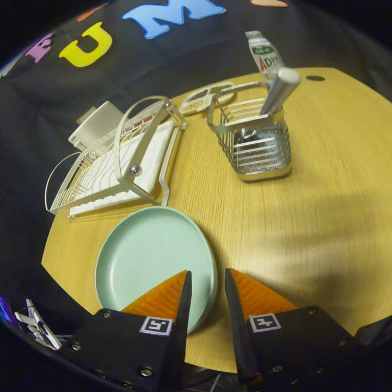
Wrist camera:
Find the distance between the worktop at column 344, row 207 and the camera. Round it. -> approximately 13 cm
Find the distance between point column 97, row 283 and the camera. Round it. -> approximately 21 cm
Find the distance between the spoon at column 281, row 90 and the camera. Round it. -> approximately 9 cm
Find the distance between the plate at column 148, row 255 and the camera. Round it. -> approximately 22 cm
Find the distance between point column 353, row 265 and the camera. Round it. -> approximately 10 cm
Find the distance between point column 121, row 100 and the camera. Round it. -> approximately 67 cm
